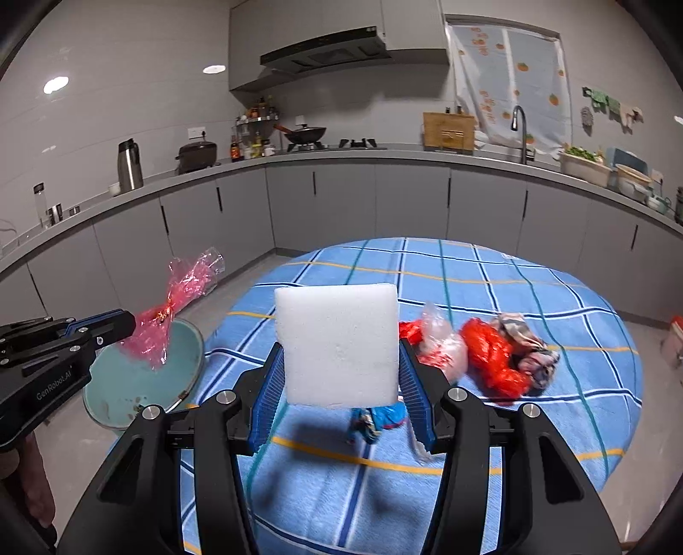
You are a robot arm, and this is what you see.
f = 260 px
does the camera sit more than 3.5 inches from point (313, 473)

Yes.

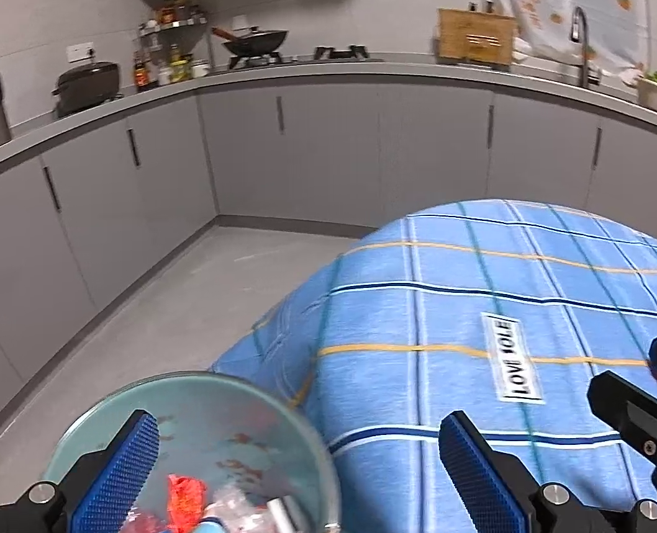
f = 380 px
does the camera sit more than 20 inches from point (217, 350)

Yes.

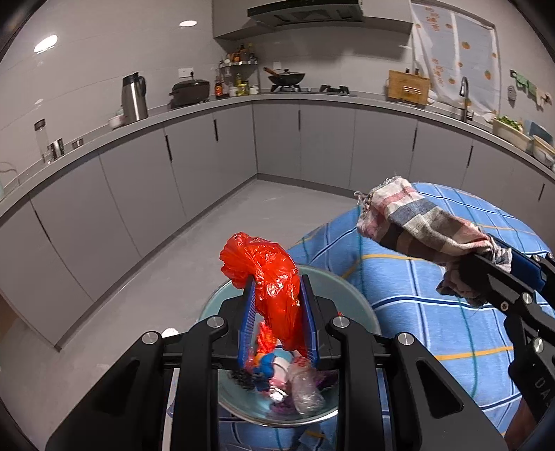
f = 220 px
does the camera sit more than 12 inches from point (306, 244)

Yes.

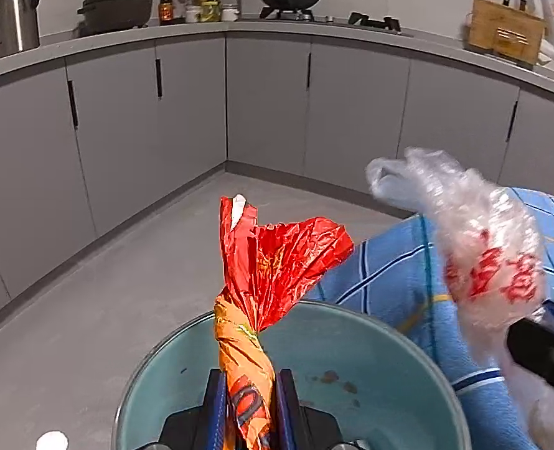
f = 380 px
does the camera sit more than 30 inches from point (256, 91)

Yes.

